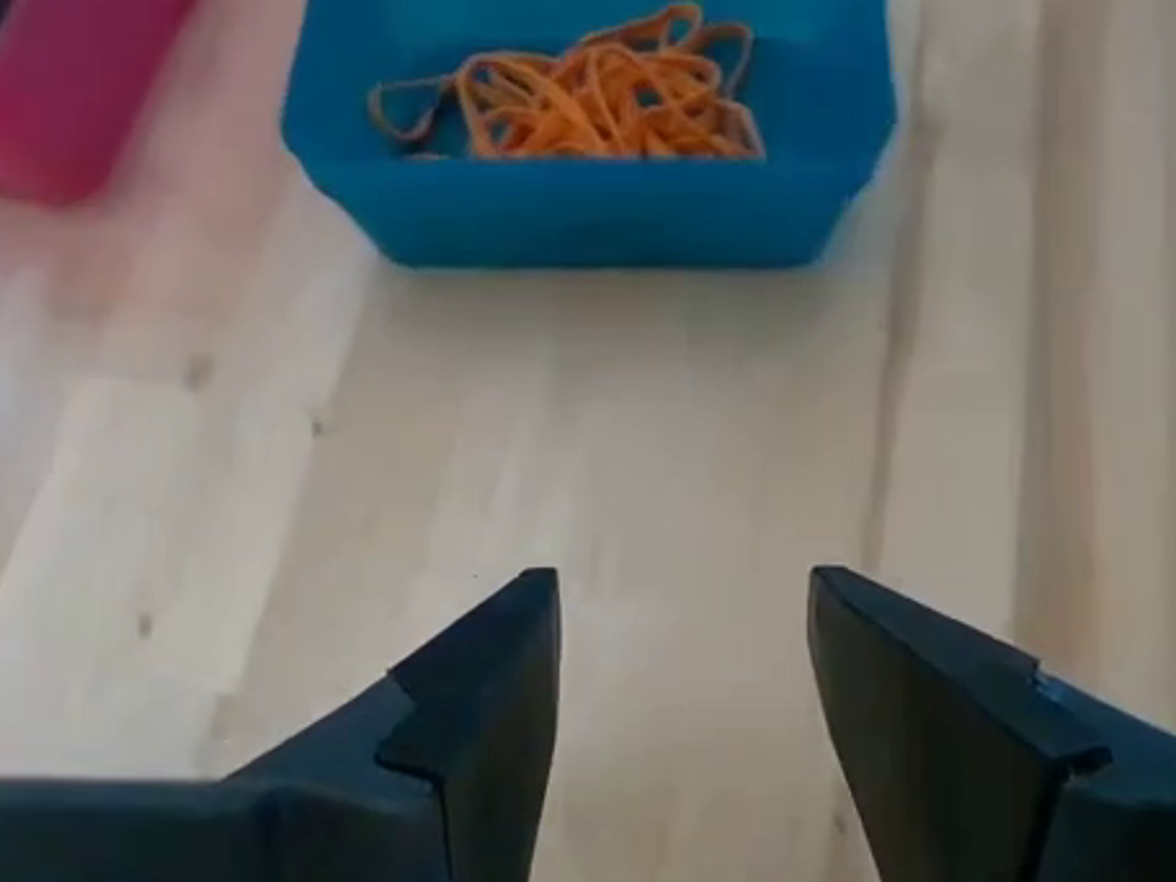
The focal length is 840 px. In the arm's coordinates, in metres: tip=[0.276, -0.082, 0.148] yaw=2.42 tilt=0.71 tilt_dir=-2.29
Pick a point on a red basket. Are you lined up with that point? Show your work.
Red basket: pixel (19, 130)
Spot straight below the gripper: (642, 715)
Offset right in the picture ≈ -0.216 m
Offset up in the picture ≈ 0.192 m
Picture right, in the arm's axes = (cos(yaw), sin(yaw)) = (cos(2.42), sin(2.42)) = (-0.751, 0.661)
Picture up, in the arm's axes = (-sin(yaw), cos(yaw)) = (-0.661, -0.751)
Move = offset right × picture right + offset up × picture up = -0.216 × (-0.751, 0.661) + 0.192 × (-0.661, -0.751) = (0.035, -0.287) m
Target = tip + move = (0.276, -0.082) + (0.035, -0.287) = (0.311, -0.369) m
Distance to move = √(0.035² + (-0.287)²) = 0.289 m
Lined up (within 0.02 m)? 0.289 ≥ 0.02, so no
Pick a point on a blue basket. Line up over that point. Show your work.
Blue basket: pixel (455, 215)
Spot straight below the gripper: (642, 715)
Offset right in the picture ≈ -0.060 m
Offset up in the picture ≈ 0.152 m
Picture right, in the arm's axes = (cos(yaw), sin(yaw)) = (cos(2.42), sin(2.42)) = (-0.751, 0.661)
Picture up, in the arm's axes = (-sin(yaw), cos(yaw)) = (-0.661, -0.751)
Move = offset right × picture right + offset up × picture up = -0.060 × (-0.751, 0.661) + 0.152 × (-0.661, -0.751) = (-0.055, -0.154) m
Target = tip + move = (0.276, -0.082) + (-0.055, -0.154) = (0.221, -0.236) m
Distance to move = √((-0.055)² + (-0.154)²) = 0.164 m
Lined up to begin with (within 0.02 m)? 0.164 ≥ 0.02, so no
